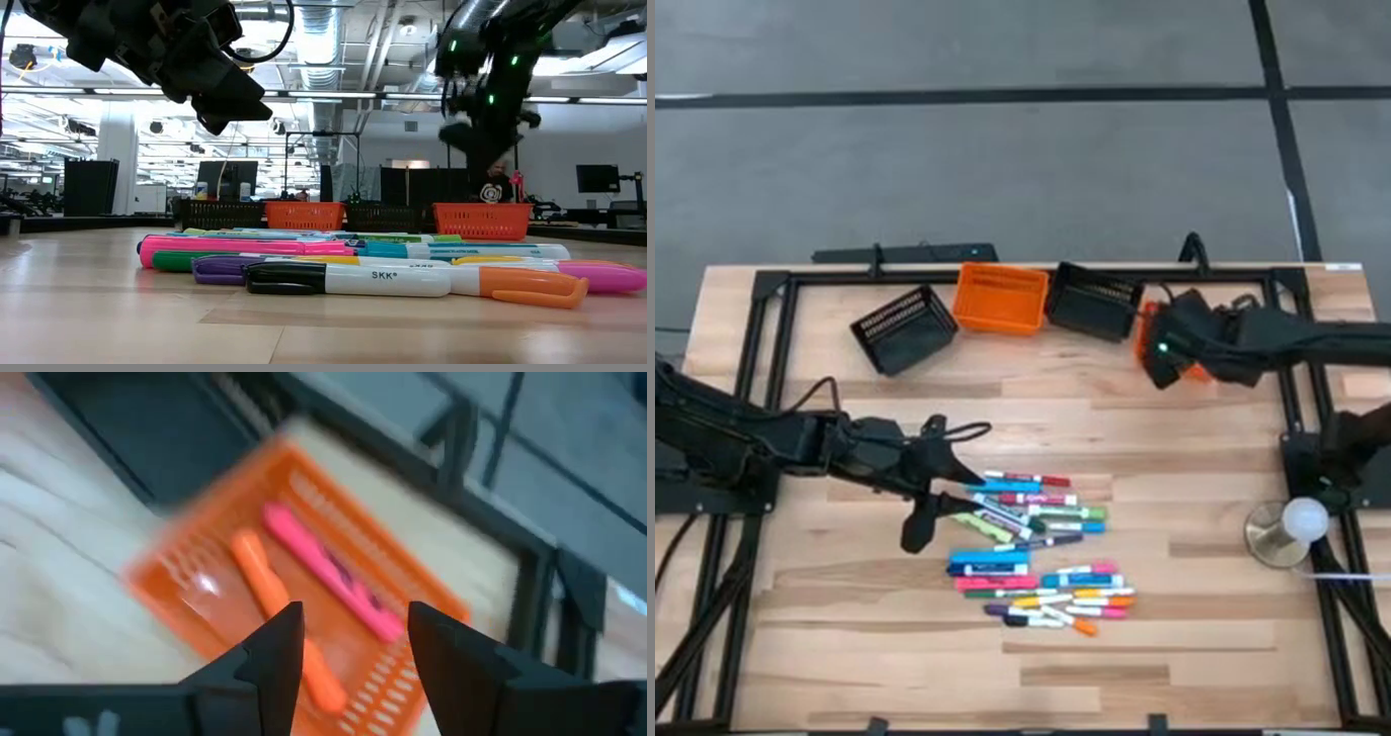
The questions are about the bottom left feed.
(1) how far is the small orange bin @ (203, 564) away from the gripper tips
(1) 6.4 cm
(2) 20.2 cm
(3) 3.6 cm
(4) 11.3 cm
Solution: (4)
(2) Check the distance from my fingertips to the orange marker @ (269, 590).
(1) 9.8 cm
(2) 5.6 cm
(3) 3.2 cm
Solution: (1)
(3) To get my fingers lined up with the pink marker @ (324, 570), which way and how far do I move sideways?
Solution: 1.1 cm left.
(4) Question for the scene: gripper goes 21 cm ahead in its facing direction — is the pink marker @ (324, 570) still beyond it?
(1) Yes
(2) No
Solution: (2)
